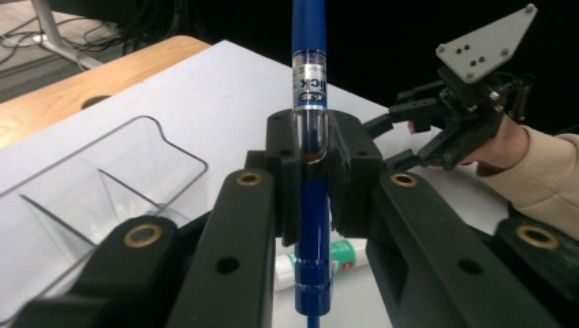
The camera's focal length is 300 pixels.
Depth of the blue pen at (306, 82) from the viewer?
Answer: Somewhere near 0.095 m.
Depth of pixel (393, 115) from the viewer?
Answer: Somewhere near 0.335 m.
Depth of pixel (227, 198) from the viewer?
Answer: Somewhere near 0.070 m.
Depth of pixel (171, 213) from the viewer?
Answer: Somewhere near 0.185 m.
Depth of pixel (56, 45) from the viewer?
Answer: Somewhere near 1.481 m.
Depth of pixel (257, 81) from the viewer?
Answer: Somewhere near 0.462 m.
